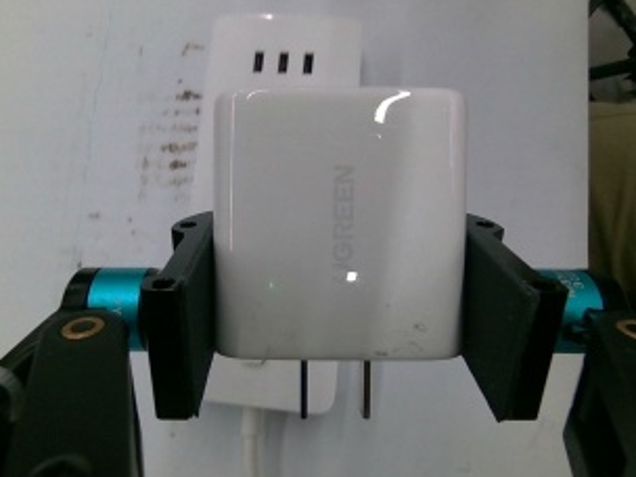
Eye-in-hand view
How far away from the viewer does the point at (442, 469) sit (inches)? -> 9.6 inches
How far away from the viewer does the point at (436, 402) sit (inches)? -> 9.8 inches
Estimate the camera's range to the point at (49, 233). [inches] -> 10.8 inches
